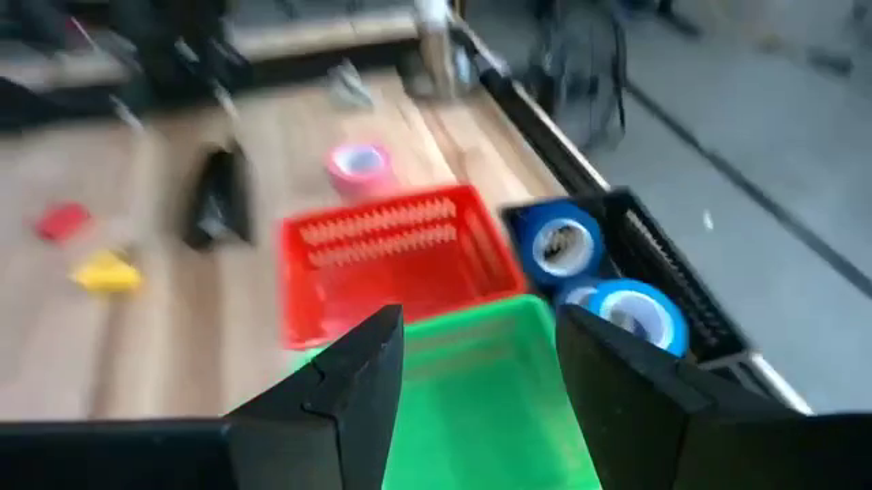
claw tip to the blue tape roll at column 624, row 298 distance (m)	0.203
the red basket at column 410, row 251 side-to-side offset relative to the gripper (m; use signs: + is right)	-0.038
camera range to the red basket at column 410, row 251 (m)	0.378
the black basket at column 643, row 256 approach-axis distance ahead of gripper (m)	0.219
the black basket at column 643, row 256 lateral offset from jaws (m; use signs: + is right)	0.143
